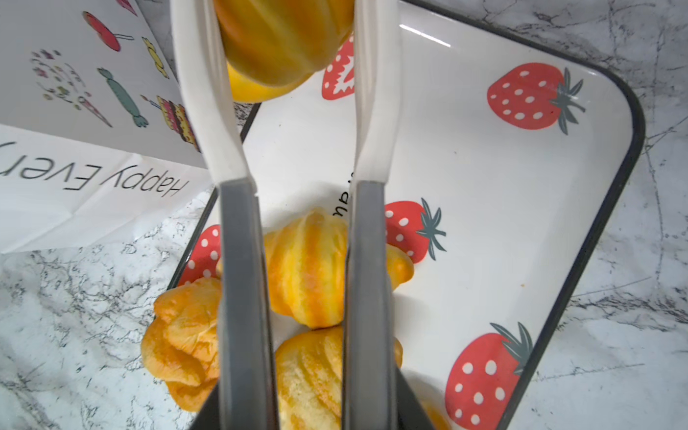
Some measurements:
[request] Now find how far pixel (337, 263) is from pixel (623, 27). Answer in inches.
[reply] about 10.5 inches
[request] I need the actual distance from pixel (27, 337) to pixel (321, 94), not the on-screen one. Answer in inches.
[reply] about 14.6 inches
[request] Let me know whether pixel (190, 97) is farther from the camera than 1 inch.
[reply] yes
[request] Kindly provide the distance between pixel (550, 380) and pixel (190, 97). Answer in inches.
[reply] about 11.5 inches
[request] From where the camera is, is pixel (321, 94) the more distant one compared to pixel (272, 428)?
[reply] yes
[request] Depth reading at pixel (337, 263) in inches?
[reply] about 9.1 inches
